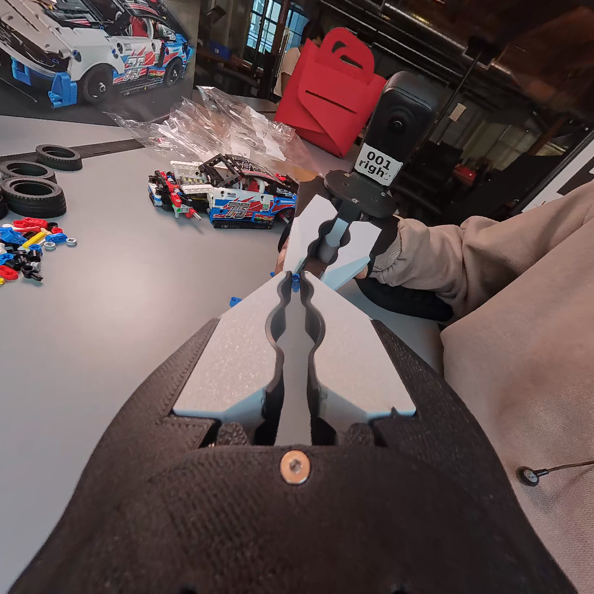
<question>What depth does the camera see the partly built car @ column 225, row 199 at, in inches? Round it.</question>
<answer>The depth is 14 inches.</answer>
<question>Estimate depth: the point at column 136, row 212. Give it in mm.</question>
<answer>Maybe 313 millimetres.</answer>
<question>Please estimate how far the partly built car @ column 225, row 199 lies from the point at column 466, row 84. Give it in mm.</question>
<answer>approx 6540 millimetres</answer>
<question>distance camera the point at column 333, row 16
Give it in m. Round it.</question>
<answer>That's 4.56 metres.</answer>
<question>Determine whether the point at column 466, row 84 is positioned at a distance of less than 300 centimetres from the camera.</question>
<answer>No</answer>
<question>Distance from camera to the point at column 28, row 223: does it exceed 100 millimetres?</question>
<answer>Yes</answer>
